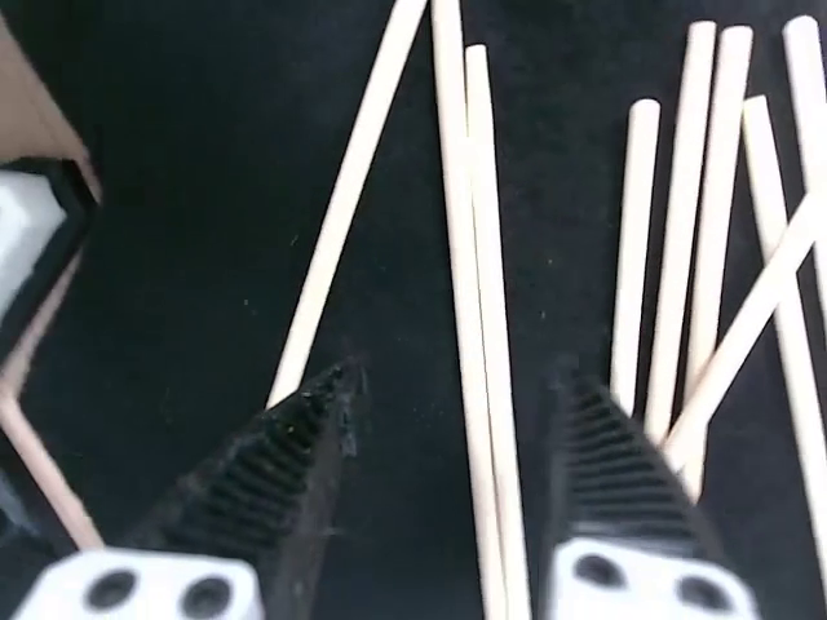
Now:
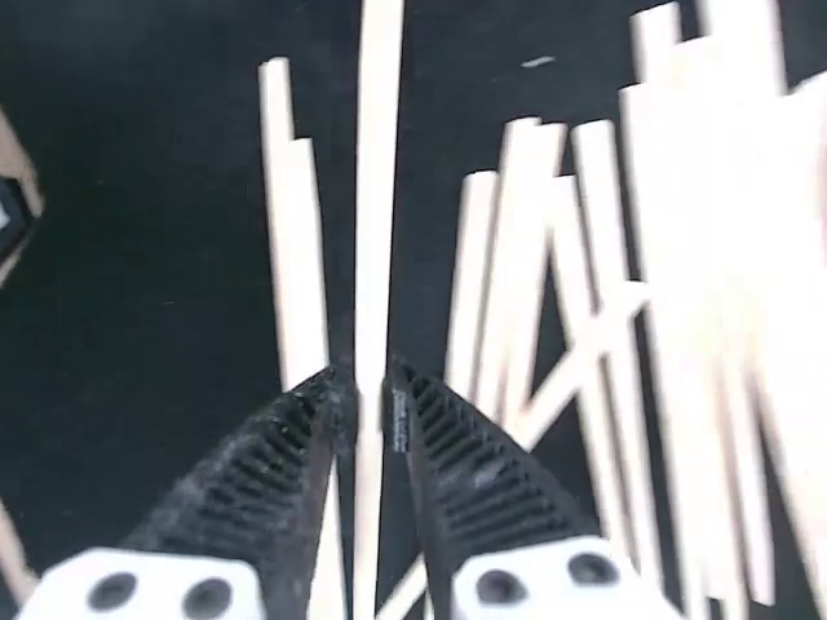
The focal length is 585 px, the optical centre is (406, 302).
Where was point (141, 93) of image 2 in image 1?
[204, 39]
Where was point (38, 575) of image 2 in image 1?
hidden
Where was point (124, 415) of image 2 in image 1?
[222, 432]
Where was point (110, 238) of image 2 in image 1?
[185, 226]
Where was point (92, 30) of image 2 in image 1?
out of view
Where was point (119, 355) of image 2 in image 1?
[210, 365]
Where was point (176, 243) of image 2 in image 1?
[263, 226]
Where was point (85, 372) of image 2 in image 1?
[174, 387]
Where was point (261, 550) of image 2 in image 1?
on the gripper
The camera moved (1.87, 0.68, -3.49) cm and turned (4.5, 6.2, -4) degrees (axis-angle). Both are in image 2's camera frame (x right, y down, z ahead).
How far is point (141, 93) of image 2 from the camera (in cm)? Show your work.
Same point in image 1: (204, 39)
Lens distortion: small
Without the rotation = (204, 39) rotated by (-4.5, -6.2, 4) degrees = (156, 67)
Shift in y = 67 − 93 = -26 px
Pixels from centre = 67 − 302 = -235 px
Depth = (focal length × move down − pixels from centre × move ahead) ÷ shift = (585 × 0.68 − (-235) × (-3.49)) ÷ (-26) = (397.8 − 820.15) ÷ (-26) = -422.35 ÷ (-26) = 16.2 cm
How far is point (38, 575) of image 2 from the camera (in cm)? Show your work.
Same point in image 1: hidden, so can't triangulate
Depth ≈ 17.9 cm
